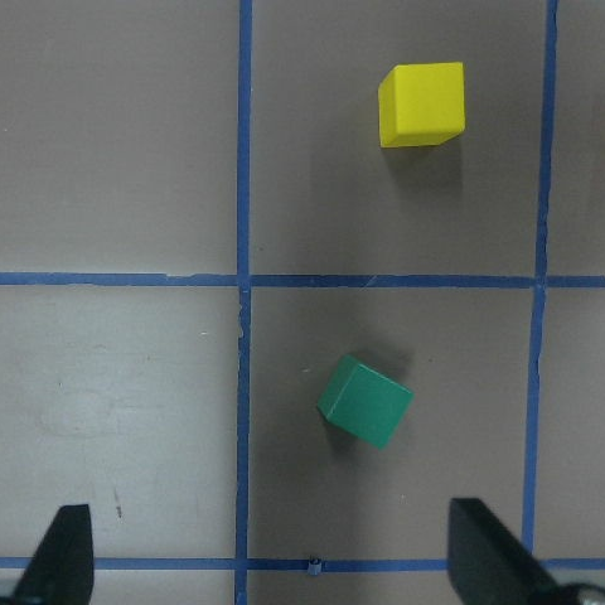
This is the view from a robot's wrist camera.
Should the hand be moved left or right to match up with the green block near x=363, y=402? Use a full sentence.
Relative to the end effector, the green block near x=363, y=402 falls on the right.
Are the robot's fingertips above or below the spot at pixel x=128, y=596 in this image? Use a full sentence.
The robot's fingertips appear above the spot at pixel x=128, y=596 in the image.
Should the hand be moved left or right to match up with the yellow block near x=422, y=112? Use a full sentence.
Relative to the end effector, the yellow block near x=422, y=112 falls on the right.
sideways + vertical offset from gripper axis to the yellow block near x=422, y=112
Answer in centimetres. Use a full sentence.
In the end effector's frame, pointing the fingers straight at the yellow block near x=422, y=112 calls for a shift of 13.0 cm right and 16.5 cm up.
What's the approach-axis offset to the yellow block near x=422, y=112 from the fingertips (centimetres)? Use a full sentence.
Counting only the direction the gripper points, the yellow block near x=422, y=112 is ahead of the jaw tips by 27.9 cm.
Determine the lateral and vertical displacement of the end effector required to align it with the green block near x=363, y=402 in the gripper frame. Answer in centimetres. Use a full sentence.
The sideways and vertical offset from the gripper's axis to the green block near x=363, y=402 is 9.1 cm right and 4.5 cm down.
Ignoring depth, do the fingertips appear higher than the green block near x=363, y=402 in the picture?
No.
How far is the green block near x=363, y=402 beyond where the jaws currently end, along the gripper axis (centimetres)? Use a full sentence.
Moving straight along its axis, the tool tip reaches the level of the green block near x=363, y=402 after 26.7 cm.
